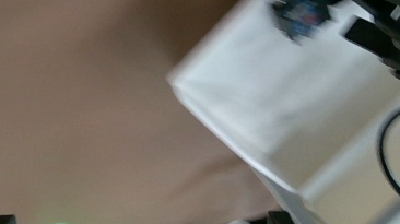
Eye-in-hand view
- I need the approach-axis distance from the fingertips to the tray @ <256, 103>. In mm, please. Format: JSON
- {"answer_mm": 285}
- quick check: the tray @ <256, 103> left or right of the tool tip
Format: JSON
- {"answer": "right"}
